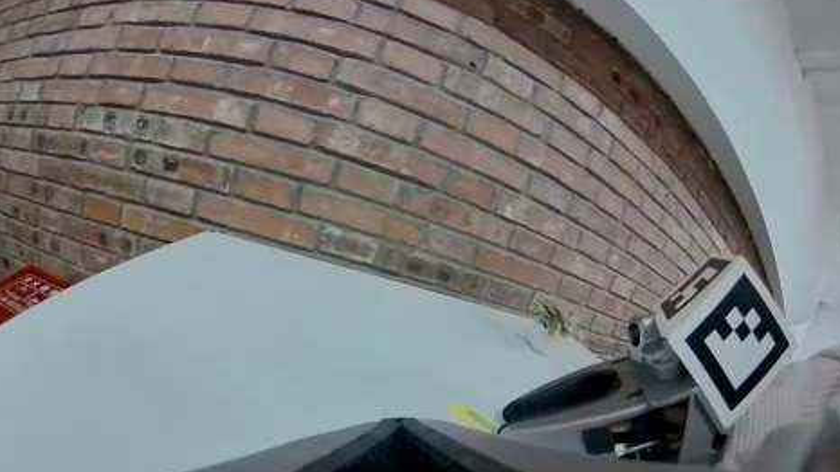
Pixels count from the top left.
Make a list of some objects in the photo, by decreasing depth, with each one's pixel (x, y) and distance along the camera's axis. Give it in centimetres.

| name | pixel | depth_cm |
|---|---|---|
| small green plant | [547, 314] | 39.4 |
| yellow object | [465, 415] | 22.3 |

